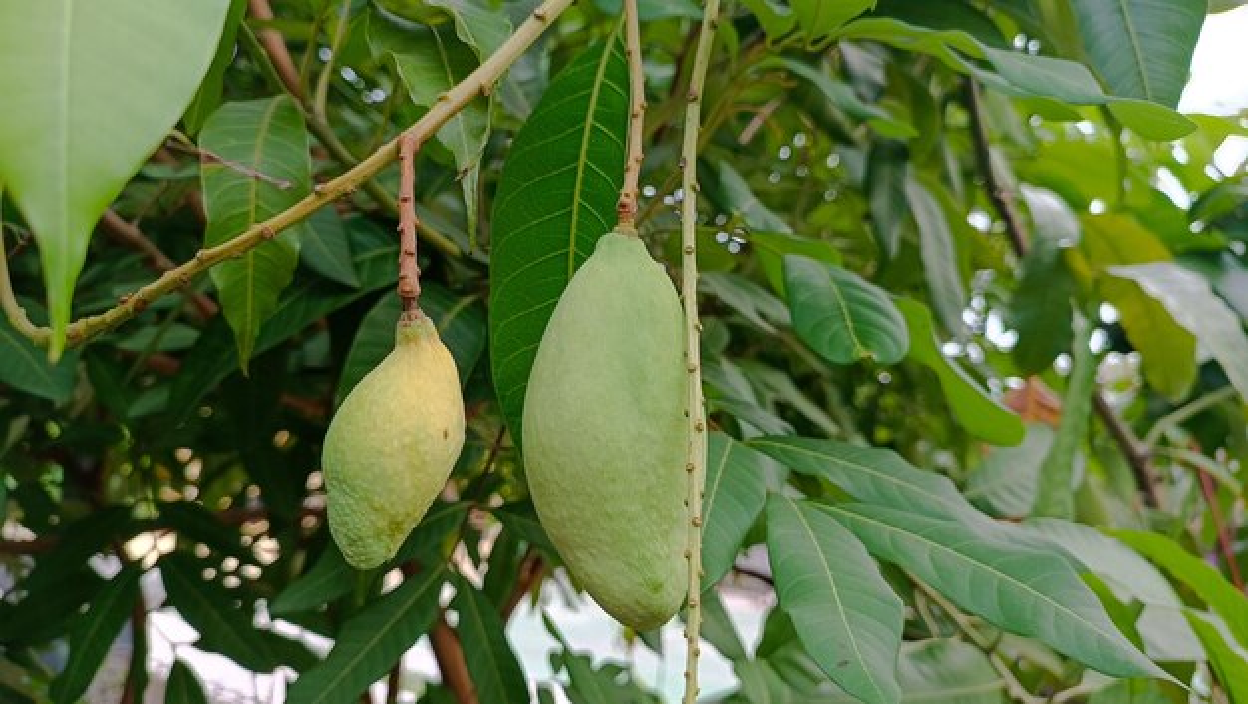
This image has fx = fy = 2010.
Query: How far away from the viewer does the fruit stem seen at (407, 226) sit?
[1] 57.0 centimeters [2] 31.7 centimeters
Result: 1
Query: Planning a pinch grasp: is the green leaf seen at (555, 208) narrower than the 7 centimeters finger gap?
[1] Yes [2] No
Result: 1
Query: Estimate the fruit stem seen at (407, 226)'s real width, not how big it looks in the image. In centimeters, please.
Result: 0.5 centimeters
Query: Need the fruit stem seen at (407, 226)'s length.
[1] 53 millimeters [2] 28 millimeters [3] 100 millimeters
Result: 1
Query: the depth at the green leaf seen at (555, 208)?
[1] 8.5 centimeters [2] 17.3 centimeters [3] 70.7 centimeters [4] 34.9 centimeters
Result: 3
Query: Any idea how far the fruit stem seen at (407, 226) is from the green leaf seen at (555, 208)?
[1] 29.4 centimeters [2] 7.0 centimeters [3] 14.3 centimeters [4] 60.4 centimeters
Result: 3
